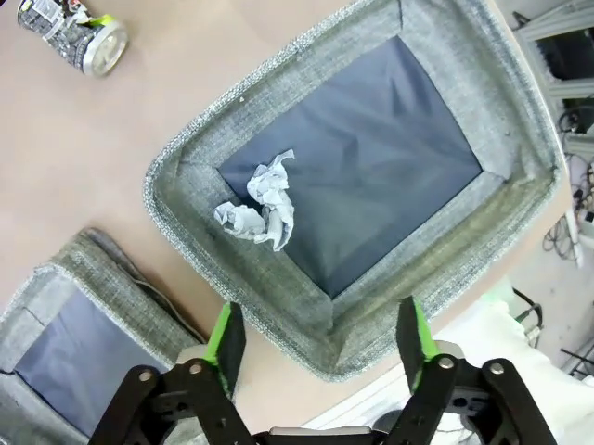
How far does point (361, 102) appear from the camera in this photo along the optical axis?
0.27 meters

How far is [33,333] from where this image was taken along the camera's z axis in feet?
0.89

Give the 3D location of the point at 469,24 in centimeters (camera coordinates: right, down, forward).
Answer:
(13.8, -16.8, 21.7)

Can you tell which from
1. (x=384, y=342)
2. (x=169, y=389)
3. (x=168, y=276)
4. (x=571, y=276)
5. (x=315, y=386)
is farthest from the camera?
(x=571, y=276)

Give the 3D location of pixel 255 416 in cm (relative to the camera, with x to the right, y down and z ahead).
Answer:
(-5.3, 21.9, 34.8)

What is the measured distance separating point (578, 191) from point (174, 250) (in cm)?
198.4

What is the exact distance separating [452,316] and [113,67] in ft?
1.42

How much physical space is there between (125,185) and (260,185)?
0.12 meters

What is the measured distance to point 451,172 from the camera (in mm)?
301

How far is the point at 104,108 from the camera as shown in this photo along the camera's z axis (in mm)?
245

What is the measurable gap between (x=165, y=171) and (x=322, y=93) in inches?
5.63

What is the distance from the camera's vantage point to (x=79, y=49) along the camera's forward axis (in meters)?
0.19

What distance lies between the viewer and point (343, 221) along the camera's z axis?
0.971 feet

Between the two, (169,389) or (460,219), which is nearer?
(169,389)

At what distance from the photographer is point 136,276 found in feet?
0.91

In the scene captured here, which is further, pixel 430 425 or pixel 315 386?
pixel 315 386

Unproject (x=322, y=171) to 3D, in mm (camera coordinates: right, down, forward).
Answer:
(18, -48, 282)

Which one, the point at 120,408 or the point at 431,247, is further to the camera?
the point at 431,247

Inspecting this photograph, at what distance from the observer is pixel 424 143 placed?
0.29m

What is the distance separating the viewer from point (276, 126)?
26.5 cm

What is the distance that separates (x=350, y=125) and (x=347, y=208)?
0.236 ft

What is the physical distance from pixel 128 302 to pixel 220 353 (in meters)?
0.16

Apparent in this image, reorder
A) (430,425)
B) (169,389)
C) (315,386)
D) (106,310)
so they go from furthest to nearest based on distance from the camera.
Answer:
(315,386) → (106,310) → (169,389) → (430,425)
